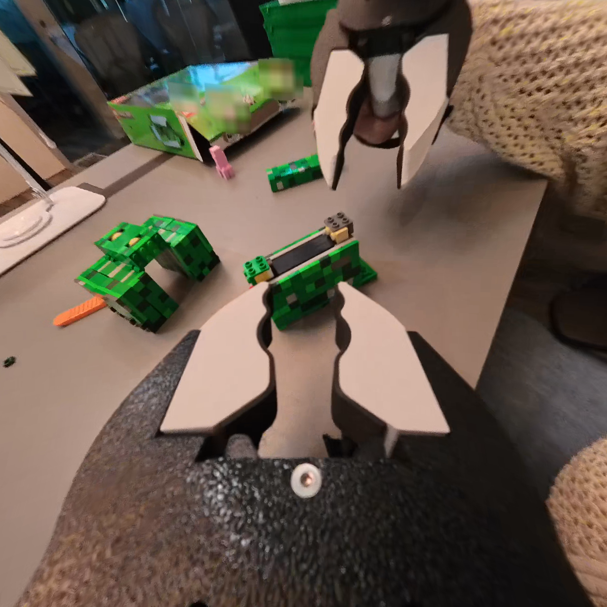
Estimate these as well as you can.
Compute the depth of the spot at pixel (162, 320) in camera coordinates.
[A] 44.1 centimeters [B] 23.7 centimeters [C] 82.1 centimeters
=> [B]
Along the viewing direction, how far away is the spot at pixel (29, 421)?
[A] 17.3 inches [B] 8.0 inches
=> [B]
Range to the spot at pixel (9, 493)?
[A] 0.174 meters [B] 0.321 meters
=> [A]
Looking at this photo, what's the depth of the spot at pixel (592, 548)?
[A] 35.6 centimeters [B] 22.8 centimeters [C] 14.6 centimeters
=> [C]
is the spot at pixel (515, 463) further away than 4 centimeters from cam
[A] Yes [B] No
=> [A]
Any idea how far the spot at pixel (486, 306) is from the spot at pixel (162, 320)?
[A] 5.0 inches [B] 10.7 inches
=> [B]
